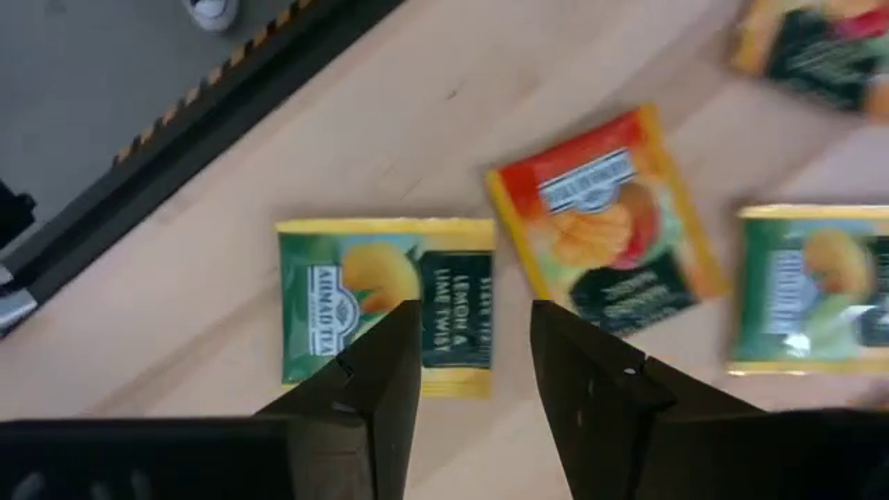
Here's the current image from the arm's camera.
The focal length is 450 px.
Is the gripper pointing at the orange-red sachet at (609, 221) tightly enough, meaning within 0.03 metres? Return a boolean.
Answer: False
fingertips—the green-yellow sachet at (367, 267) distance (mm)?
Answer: 62 millimetres
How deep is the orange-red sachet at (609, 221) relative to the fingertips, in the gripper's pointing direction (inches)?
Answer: 2.3 inches
